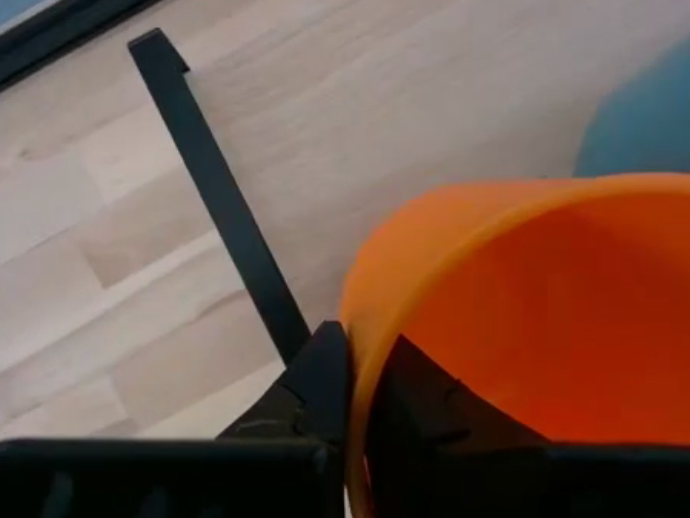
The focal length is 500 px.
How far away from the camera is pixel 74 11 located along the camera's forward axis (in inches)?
11.42

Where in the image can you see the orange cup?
(578, 332)

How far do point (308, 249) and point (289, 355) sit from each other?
43 millimetres

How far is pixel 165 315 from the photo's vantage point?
1.022 ft

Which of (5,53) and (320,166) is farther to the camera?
(5,53)

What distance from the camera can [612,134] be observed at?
0.576ft

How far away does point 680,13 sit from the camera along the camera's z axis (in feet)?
0.575

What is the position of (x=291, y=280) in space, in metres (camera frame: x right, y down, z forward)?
(-0.019, 0.007, 0.171)

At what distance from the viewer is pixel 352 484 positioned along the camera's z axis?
3.10 inches

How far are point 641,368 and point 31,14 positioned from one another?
35.6cm

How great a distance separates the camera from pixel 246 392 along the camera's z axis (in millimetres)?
316

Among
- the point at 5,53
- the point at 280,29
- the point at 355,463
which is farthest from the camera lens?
the point at 5,53

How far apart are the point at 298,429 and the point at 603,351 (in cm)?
10.7

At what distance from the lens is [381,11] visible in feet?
0.558

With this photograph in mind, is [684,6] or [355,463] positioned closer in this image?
[355,463]

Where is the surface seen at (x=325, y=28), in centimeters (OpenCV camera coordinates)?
(-0.7, -7.9, 16.9)

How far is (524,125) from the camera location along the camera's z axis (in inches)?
6.85

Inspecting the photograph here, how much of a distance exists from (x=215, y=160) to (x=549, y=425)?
0.119 meters
